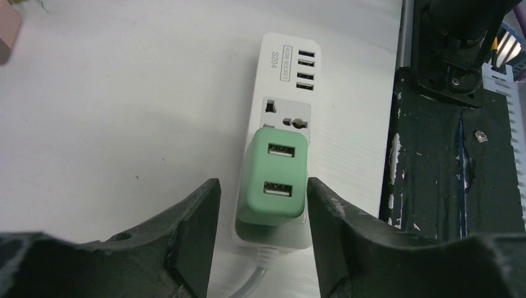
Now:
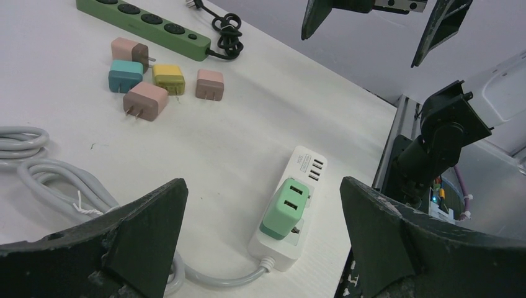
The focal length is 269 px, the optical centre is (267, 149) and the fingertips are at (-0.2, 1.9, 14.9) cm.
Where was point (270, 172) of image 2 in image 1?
[234, 92]
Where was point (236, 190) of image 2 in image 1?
[191, 146]
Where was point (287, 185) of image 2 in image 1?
[262, 144]
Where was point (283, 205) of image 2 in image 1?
[263, 193]
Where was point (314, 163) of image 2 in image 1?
[300, 59]
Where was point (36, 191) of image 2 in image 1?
out of view
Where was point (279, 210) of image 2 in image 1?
[256, 208]
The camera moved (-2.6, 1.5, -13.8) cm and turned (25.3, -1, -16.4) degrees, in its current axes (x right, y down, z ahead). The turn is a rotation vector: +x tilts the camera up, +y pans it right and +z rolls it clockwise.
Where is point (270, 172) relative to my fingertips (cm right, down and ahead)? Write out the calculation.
Match in image 1: (234, 92)
Lens distortion: small
With the camera's turn undone = (234, 92) rotated by (-25.3, 1, 16.4) degrees = (239, 205)
Shift in y = 205 − 172 = 33 px
Pixels from centre = 205 − 149 = 56 px
Depth = (focal length × move down − pixels from centre × move ahead) ÷ shift = (269 × 1.5 − 56 × (-13.8)) ÷ 33 = (403.5 − (-772.8)) ÷ 33 = 1176.3 ÷ 33 = 35.6 cm
Right of the camera = (x − centre x) × depth ÷ focal length = (270 − 267) × 35.6 ÷ 269 = 0.4 cm
Down from the camera = (y − centre y) × depth ÷ focal length = (172 − 149) × 35.6 ÷ 269 = 3.0 cm
From the fingertips = (right, down, depth) − fingertips = (0.4, 3.0, 35.6) − (-0.2, 1.9, 14.9) = (0.6, 1.1, 20.7) cm
Between the fingers? no
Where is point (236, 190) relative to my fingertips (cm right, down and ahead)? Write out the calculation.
Match in image 1: (191, 146)
Lens distortion: small
With the camera's turn undone = (191, 146) rotated by (-25.3, 1, 16.4) degrees = (177, 247)
Shift in x = 177 − 236 = -59 px
Pixels from centre = 177 − 267 = -90 px
Depth = (focal length × move right − pixels from centre × move ahead) ÷ shift = (269 × (-2.6) − (-90) × (-13.8)) ÷ (-59) = (-699.4 − 1242) ÷ (-59) = -1941.4 ÷ (-59) = 32.9 cm
Right of the camera = (x − centre x) × depth ÷ focal length = (236 − 267) × 32.9 ÷ 269 = -3.8 cm
Down from the camera = (y − centre y) × depth ÷ focal length = (190 − 149) × 32.9 ÷ 269 = 5.0 cm
From the fingertips = (right, down, depth) − fingertips = (-3.8, 5.0, 32.9) − (-0.2, 1.9, 14.9) = (-3.6, 3.1, 18.0) cm
Between the fingers? no
